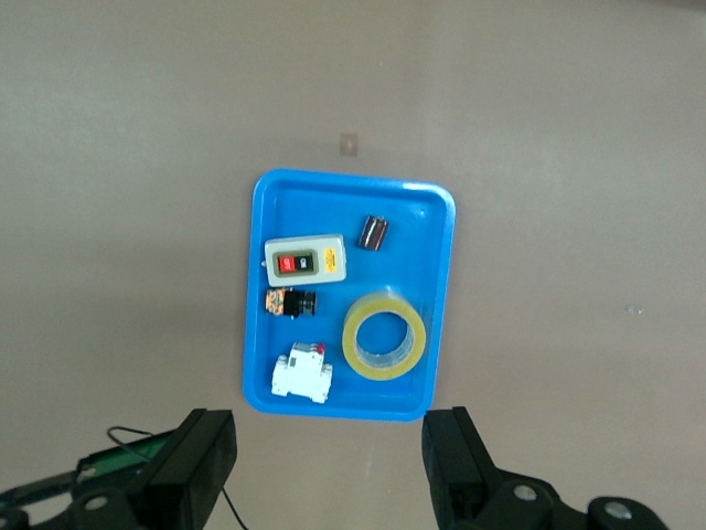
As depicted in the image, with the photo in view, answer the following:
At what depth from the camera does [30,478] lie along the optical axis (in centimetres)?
62.2

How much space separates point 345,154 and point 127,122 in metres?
0.287

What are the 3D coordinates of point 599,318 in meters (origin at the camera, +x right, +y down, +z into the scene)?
(0.356, 0.071, 0.622)

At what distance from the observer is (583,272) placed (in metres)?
0.610

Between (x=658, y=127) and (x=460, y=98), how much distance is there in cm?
27.8

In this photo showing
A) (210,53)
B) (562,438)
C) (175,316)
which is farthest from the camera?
(562,438)

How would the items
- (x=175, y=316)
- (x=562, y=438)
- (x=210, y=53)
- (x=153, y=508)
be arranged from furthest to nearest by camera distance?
1. (x=562, y=438)
2. (x=175, y=316)
3. (x=210, y=53)
4. (x=153, y=508)

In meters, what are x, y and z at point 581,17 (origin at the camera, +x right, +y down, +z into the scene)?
(0.295, -0.330, 0.555)

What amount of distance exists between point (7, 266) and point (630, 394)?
91.2 cm

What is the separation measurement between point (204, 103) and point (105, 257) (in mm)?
248

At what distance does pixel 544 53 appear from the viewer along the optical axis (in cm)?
56.0

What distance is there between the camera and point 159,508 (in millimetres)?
127

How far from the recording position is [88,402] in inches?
23.96

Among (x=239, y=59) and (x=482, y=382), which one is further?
(x=482, y=382)

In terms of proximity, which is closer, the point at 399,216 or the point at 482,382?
the point at 399,216

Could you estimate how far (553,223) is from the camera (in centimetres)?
59.7

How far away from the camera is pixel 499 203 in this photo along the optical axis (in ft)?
1.935

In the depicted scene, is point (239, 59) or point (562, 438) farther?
point (562, 438)

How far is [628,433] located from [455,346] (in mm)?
311

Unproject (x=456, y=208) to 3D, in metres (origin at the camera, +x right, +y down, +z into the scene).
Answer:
(0.137, -0.085, 0.588)

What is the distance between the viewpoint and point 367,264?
1.956 ft

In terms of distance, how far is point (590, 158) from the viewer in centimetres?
58.5

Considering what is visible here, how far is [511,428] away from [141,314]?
565 millimetres
